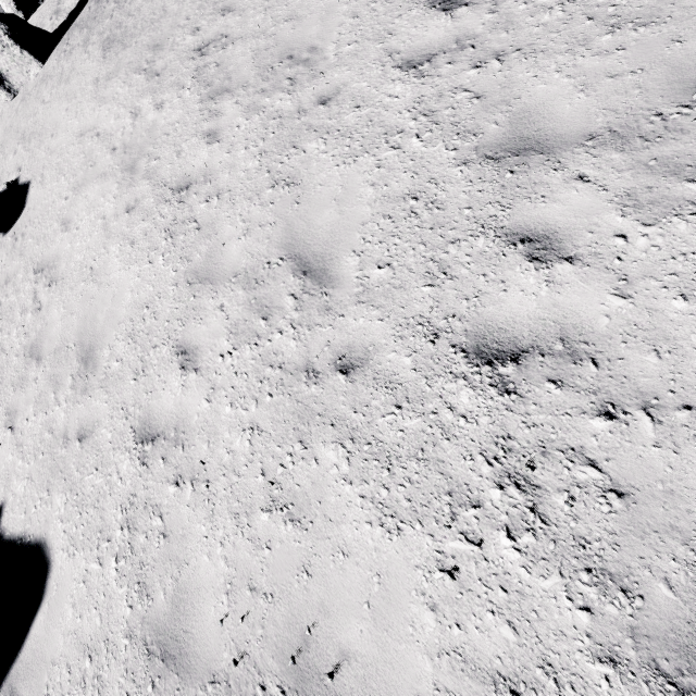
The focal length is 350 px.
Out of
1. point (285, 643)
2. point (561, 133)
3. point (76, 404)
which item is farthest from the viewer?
point (76, 404)

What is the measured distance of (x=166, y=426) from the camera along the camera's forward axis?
425 centimetres

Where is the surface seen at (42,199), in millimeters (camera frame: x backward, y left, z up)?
(-8734, 7656, 3726)

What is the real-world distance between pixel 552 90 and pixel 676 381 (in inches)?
124

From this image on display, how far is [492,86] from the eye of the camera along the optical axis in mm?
3953

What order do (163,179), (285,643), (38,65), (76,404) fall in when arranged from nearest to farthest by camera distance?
(285,643)
(76,404)
(163,179)
(38,65)

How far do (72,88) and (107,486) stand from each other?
42.5ft

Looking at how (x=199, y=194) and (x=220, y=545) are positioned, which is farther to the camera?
(x=199, y=194)

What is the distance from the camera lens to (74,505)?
4535 mm

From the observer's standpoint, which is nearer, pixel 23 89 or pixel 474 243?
pixel 474 243

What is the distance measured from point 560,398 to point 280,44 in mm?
7480

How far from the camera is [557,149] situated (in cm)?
337

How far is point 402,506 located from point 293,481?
1.08m

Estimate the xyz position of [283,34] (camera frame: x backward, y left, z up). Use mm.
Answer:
(-6363, 1183, 5737)

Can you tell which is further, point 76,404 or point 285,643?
point 76,404

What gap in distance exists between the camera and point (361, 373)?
133 inches

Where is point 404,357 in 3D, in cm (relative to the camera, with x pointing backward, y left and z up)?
(-326, -52, -9)

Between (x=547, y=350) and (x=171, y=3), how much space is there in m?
13.3

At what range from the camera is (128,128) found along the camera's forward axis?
786cm

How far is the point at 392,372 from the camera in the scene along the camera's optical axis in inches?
128

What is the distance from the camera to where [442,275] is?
11.1 ft

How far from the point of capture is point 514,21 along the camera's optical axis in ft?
13.7

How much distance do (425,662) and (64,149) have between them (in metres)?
13.0
